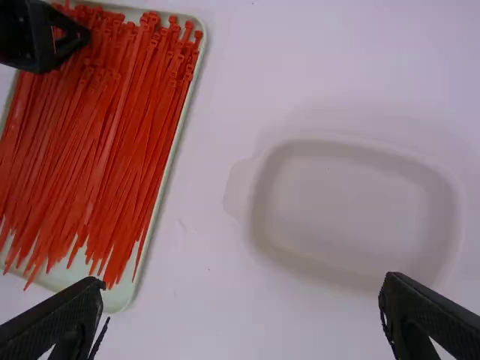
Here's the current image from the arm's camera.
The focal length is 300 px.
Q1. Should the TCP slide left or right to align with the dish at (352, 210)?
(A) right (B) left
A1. A

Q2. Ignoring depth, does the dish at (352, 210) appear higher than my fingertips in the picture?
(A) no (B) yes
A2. B

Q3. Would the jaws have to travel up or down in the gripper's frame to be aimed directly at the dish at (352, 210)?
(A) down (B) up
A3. A

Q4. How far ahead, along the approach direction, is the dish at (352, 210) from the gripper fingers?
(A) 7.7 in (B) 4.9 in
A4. A

